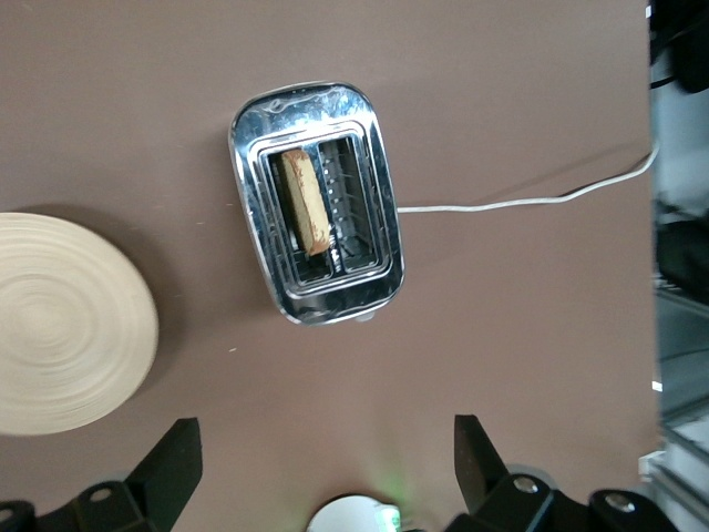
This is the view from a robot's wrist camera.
Input: What planar move lines the claw up with the bread at pixel (301, 202), no forward motion? Report lengths in millimetres. Count right and down as positive.
Output: -42, -94
Input: what's the forward distance to the toaster at pixel (321, 292) from the fingertips along the gripper's pointing direction
Report lengths in millimetres.
Output: 308
Input: What is the remaining forward travel for the fingers to reach the bread at pixel (301, 202)? Report lengths in millimetres.
Output: 281
Input: which way to nudge the arm for the toaster at pixel (321, 292), left or right
Output: left
